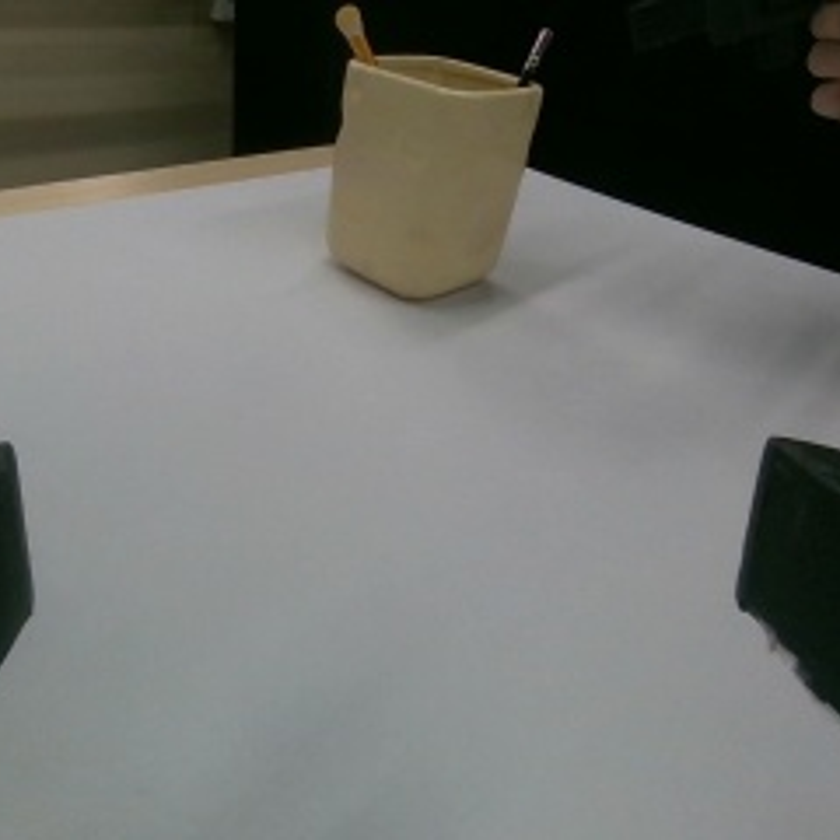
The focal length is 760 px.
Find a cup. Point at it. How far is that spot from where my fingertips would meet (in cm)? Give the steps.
Where the fingertips would meet: at (372, 470), depth ~ 11.4 cm
Cup: at (439, 113), depth ~ 35.5 cm
Forward = object depth - fingertip depth = 35.5 - 11.4 = 24.1 cm
Right of the fingertips ~ 5.2 cm
Down from the fingertips ~ -15.1 cm
Total distance = sqrt(forward**2 + right**2 + down**2) = sqrt(24.1**2 + 5.2**2 + (-15.1)**2) = 28.9 cm
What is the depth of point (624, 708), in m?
0.212
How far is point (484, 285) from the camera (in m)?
0.443
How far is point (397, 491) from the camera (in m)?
0.278
